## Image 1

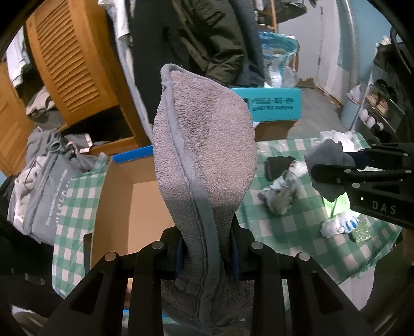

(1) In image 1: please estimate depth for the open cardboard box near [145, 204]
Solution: 0.359 m from the camera.
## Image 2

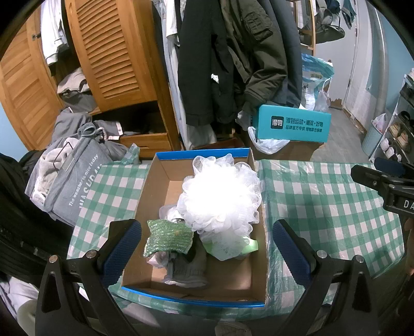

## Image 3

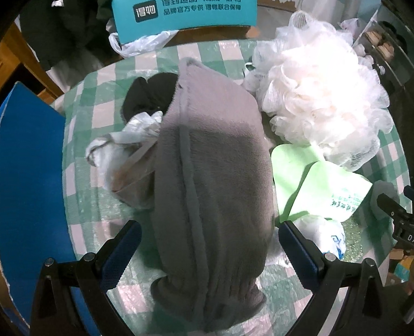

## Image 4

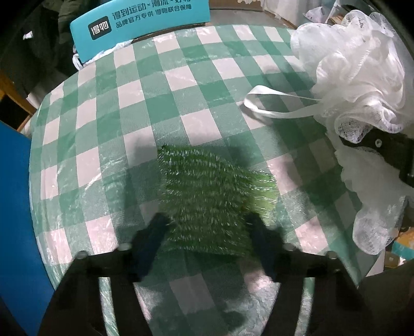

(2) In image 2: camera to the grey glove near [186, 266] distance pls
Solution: Looks like 0.249 m.
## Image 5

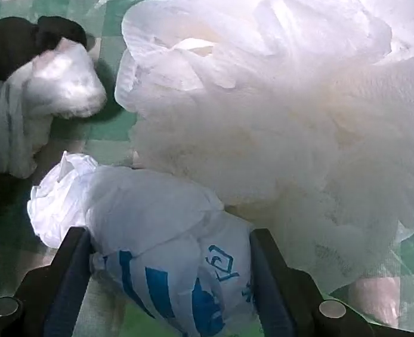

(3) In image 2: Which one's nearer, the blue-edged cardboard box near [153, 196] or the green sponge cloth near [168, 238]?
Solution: Pretty sure it's the green sponge cloth.
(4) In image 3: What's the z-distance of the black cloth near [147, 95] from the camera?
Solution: Its depth is about 0.140 m.
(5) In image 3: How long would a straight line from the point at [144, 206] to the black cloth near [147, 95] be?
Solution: The distance is about 0.102 m.
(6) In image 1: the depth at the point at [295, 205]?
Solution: Approximately 0.310 m.
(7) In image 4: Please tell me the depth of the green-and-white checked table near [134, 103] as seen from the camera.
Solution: 0.143 m or so.
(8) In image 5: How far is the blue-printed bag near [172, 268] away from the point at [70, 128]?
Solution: Estimated: 0.142 m.
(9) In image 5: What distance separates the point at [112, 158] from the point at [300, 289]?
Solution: Best guess: 0.143 m.
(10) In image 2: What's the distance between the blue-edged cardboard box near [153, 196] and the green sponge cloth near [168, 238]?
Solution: It's about 0.123 m.
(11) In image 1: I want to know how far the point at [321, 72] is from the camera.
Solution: That's 1.170 m.
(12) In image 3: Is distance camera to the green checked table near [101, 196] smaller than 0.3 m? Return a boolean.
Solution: True
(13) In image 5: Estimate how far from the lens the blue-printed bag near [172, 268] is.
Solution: About 0.095 m from the camera.
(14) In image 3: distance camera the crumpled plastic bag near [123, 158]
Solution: That's 0.109 m.
